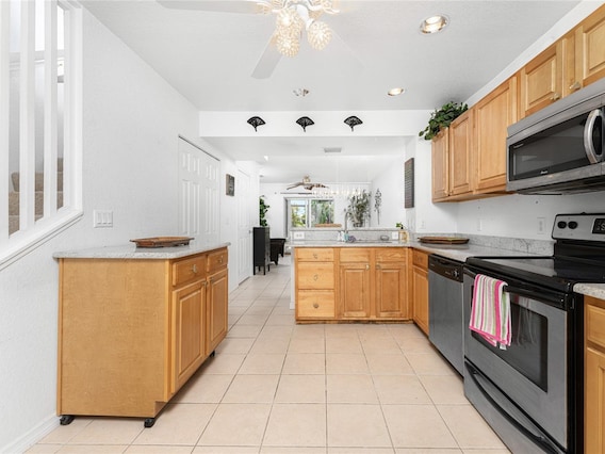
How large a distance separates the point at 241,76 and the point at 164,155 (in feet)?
3.36

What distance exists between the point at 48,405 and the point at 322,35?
2.43 metres

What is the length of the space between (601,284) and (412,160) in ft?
9.38

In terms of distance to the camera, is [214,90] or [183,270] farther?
[214,90]

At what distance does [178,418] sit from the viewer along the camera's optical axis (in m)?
1.80

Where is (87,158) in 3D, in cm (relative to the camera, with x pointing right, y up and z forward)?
(-138, 44, 200)

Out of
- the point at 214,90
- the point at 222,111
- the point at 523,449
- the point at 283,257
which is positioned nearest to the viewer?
the point at 523,449

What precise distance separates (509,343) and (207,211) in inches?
136

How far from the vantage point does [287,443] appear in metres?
1.59

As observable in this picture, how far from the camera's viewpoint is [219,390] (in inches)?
82.3

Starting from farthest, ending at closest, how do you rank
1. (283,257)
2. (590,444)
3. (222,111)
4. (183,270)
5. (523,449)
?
(283,257) > (222,111) > (183,270) > (523,449) > (590,444)

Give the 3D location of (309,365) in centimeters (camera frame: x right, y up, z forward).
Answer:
(5, -108, 247)

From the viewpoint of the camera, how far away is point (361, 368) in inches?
94.8

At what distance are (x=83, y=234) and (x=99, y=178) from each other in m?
0.41

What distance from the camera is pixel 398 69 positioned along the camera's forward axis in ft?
9.11

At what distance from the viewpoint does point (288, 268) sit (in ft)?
25.3

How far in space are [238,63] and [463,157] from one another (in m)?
2.15

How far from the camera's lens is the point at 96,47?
6.85ft

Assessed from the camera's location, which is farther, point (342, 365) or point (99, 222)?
point (342, 365)

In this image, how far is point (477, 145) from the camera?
8.63ft

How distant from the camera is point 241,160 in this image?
539cm

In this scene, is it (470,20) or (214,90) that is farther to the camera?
(214,90)

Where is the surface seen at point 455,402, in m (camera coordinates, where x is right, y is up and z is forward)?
(0.95, -1.09, 1.96)
